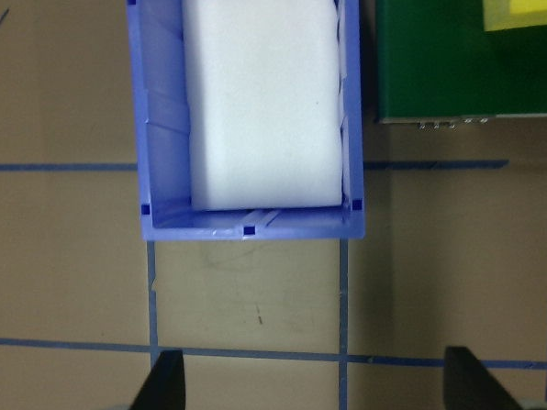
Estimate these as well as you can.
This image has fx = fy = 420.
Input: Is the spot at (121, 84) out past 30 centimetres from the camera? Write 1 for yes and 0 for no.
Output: 1
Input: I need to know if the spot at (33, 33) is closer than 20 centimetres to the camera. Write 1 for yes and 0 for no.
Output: 0
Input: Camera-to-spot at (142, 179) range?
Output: The camera is 42.2 centimetres from the spot at (142, 179).
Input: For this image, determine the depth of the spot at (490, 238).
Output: Its depth is about 50.6 centimetres.
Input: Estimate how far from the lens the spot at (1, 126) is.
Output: Looks like 57.4 centimetres.
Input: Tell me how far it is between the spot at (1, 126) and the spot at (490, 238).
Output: That's roughly 64.6 centimetres.
